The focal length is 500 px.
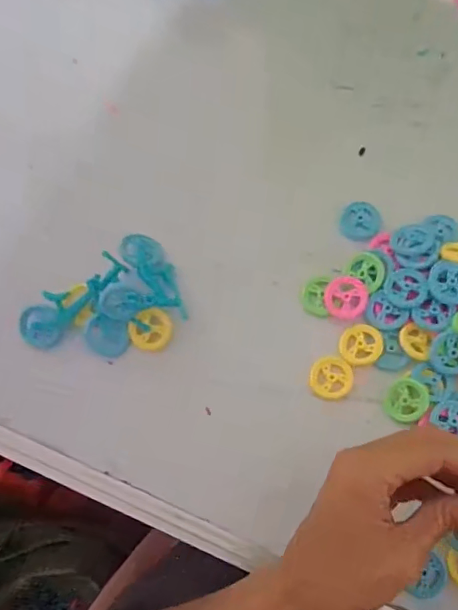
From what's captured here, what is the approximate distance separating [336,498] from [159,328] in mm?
180

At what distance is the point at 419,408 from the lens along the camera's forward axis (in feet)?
1.011

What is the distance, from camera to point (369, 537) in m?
0.212

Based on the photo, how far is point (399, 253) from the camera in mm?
350

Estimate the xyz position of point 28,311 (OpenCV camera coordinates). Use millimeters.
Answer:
(-136, 12, 370)

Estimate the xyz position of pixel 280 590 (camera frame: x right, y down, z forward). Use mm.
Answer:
(26, 143, 222)

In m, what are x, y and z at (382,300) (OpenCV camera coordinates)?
(0.109, 0.001, 0.340)

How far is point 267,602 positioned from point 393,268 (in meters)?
0.232

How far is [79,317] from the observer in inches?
14.40

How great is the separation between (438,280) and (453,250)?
0.029 metres

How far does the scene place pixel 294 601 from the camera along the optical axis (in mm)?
216

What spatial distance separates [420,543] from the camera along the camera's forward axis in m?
0.209

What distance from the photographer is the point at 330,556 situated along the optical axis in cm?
21.7

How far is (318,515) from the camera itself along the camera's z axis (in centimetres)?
23.0

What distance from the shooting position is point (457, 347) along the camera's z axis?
12.27 inches
